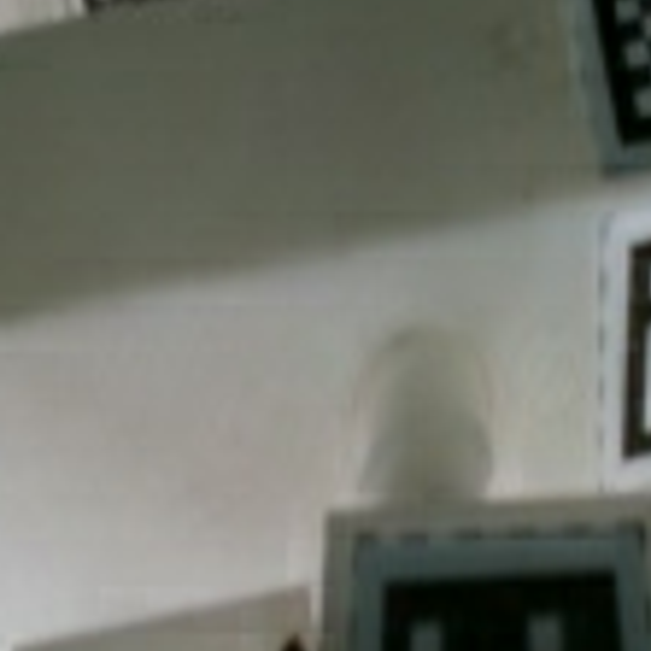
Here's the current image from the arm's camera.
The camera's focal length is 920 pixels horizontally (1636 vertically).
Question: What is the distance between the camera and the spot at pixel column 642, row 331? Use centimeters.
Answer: It's roughly 10.1 centimeters from the lens.

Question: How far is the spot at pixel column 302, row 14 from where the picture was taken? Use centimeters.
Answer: 11.1 centimeters, roughly.

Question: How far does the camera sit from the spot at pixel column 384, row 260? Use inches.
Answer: 3.8 inches, roughly.

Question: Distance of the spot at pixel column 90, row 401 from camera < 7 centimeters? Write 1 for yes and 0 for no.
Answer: 0

